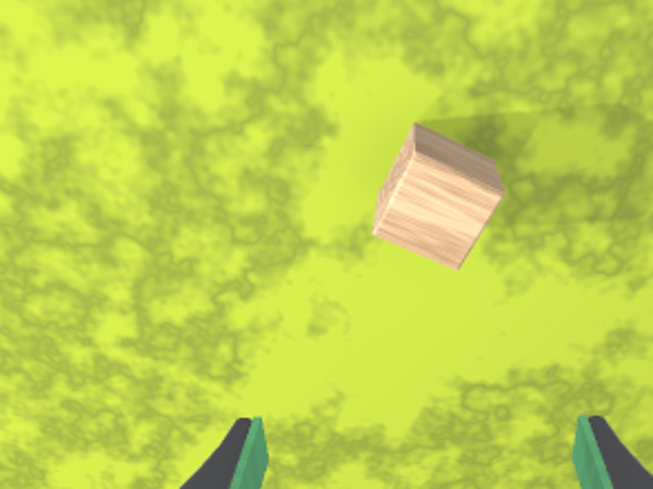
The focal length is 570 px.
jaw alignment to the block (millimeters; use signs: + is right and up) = 8, 4
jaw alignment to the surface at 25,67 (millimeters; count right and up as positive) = -166, 47
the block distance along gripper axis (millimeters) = 120
